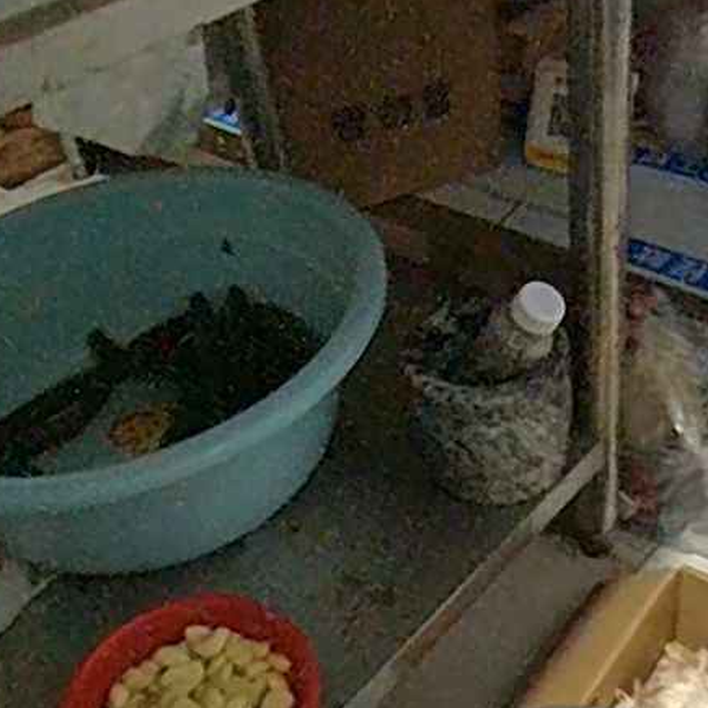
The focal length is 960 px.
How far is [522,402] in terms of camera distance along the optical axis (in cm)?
81.2

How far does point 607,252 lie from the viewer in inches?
31.62

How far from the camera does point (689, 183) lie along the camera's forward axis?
120.5 cm

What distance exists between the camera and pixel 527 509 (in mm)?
868

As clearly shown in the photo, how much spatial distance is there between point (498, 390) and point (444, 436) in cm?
6.4

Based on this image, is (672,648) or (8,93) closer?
(8,93)

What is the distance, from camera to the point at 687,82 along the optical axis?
1.257m

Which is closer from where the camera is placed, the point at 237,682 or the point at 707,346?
the point at 237,682

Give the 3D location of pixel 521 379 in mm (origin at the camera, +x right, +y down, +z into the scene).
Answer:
(140, 20, 806)

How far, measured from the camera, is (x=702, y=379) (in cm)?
90.6

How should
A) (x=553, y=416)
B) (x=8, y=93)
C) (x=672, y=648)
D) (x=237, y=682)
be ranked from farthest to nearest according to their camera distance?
(x=672, y=648) > (x=553, y=416) > (x=237, y=682) > (x=8, y=93)

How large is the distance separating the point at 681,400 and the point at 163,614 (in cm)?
50.7

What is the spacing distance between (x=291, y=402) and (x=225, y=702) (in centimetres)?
21.8

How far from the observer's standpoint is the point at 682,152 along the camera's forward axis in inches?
48.35

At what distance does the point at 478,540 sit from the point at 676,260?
1.521ft

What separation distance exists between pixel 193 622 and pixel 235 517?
4.19 inches

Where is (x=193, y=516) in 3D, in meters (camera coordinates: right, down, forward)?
(-0.129, 0.129, 0.784)

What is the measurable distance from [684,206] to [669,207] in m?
0.019

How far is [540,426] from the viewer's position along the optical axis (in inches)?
32.85

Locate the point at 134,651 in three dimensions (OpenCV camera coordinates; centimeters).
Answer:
(-16.4, 22.2, 73.9)

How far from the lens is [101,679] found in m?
0.722

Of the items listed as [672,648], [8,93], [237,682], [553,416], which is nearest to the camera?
[8,93]

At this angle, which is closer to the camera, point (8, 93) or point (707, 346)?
point (8, 93)
